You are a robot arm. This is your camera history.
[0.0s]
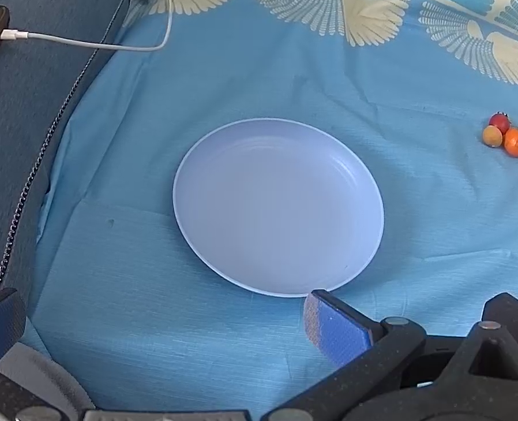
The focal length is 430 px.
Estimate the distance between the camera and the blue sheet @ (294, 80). About 52.0 cm
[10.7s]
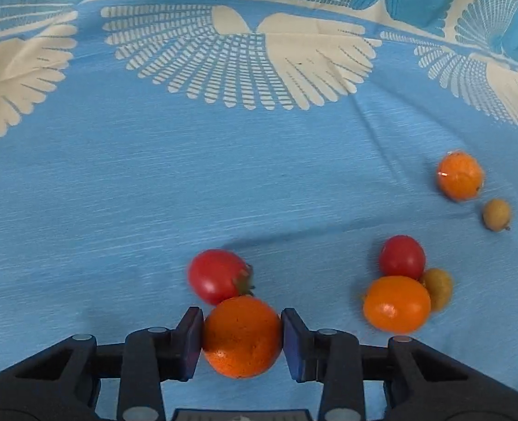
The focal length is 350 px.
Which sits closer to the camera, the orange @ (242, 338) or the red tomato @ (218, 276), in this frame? The orange
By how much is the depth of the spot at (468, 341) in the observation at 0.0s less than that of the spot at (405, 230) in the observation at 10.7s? 13.5 cm
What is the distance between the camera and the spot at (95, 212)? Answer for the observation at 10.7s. About 19.6 cm
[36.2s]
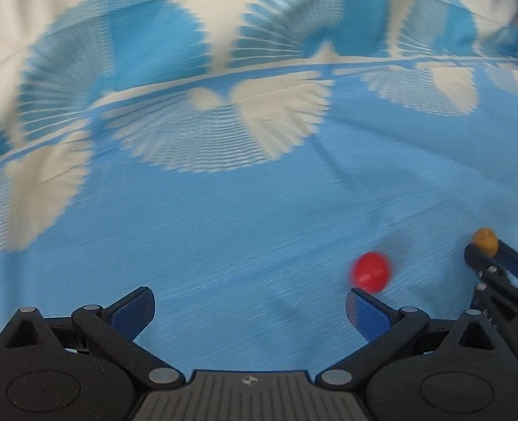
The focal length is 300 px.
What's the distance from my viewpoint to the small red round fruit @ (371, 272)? About 19.7 cm
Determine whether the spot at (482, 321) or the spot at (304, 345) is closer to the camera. The spot at (482, 321)
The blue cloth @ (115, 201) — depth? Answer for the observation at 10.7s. About 20.2 cm
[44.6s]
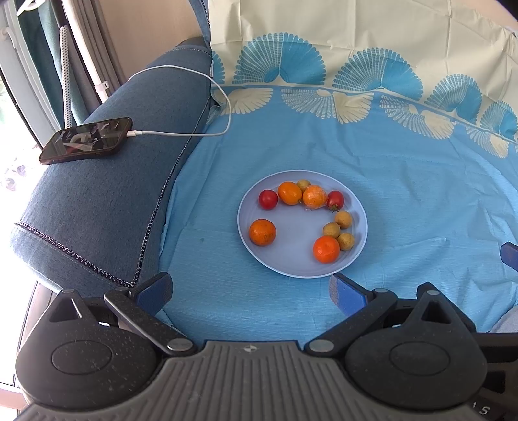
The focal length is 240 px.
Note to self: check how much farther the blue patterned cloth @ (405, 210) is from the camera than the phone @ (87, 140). About 9.5 cm
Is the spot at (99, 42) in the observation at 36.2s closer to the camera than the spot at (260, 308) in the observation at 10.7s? No
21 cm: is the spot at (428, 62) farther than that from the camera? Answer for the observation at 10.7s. Yes
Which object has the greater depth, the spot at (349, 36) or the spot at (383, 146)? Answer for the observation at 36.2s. The spot at (349, 36)
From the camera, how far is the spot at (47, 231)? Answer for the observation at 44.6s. About 20.5 cm
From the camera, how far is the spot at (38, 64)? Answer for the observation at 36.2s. About 24.7 cm
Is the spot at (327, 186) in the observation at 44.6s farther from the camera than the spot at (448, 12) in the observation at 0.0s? No
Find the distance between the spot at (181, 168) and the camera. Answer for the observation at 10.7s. About 22.1 cm
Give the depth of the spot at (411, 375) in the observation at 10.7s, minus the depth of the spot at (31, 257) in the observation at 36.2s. -15.7 cm
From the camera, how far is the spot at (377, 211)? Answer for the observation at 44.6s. About 37.8 cm
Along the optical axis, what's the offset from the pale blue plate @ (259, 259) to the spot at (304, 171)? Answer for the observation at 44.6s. About 9.5 cm
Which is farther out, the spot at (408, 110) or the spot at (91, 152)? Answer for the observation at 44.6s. The spot at (408, 110)
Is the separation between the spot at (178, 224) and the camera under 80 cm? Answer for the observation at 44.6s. Yes
